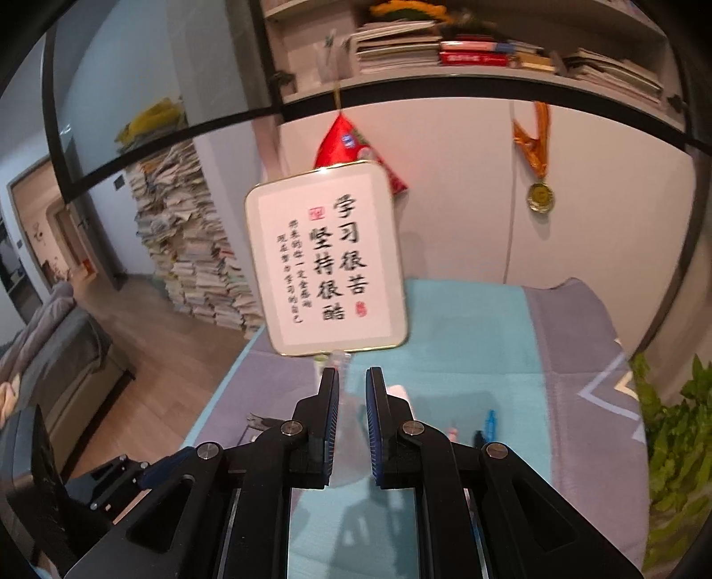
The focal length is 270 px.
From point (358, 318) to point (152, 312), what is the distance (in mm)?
1939

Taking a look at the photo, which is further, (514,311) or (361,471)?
(514,311)

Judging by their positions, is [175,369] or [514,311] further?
[175,369]

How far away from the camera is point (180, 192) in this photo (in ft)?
2.758

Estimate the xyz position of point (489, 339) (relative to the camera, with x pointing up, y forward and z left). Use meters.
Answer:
(-0.048, 0.337, -0.183)

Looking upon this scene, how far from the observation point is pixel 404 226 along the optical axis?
0.608 meters

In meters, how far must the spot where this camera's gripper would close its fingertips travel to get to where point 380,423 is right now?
0.050

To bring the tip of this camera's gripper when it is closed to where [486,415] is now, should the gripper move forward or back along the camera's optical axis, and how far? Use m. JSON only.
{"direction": "forward", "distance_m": 0.129}

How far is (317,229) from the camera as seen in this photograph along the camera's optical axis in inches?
13.06

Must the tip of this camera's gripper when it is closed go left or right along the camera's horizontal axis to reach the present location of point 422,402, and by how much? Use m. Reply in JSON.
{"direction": "right", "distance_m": 0.077}

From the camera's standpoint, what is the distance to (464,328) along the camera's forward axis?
36.2 cm

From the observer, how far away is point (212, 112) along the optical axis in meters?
0.487

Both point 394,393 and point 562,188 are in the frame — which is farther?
point 562,188

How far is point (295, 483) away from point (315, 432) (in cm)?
1.8

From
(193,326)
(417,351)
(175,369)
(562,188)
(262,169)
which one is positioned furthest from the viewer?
(193,326)

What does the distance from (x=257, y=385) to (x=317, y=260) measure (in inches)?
7.35

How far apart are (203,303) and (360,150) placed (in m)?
1.199

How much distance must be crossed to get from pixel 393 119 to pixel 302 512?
63.7 centimetres

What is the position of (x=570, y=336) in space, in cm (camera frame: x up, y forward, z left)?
(-4.6, 30.2, -31.2)

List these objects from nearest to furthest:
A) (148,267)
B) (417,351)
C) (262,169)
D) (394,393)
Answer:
1. (394,393)
2. (417,351)
3. (262,169)
4. (148,267)

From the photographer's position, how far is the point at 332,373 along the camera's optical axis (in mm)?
113

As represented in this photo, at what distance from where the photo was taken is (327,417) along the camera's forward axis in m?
0.085

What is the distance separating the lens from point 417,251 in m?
0.639

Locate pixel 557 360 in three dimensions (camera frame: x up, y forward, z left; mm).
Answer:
(-74, 281, -266)

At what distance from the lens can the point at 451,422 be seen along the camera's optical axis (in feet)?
0.864

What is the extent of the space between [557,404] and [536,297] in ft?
0.651

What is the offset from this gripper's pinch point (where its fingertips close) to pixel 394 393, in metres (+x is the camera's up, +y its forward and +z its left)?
(-0.061, 0.158, -0.044)
